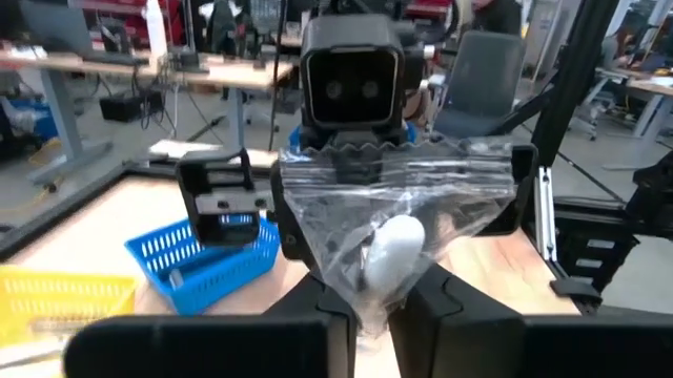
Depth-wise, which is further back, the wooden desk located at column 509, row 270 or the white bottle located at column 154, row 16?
Farther: the white bottle
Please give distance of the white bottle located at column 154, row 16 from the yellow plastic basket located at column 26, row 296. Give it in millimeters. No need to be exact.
Around 2290 mm.
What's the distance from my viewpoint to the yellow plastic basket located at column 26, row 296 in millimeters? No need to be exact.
About 342 mm.
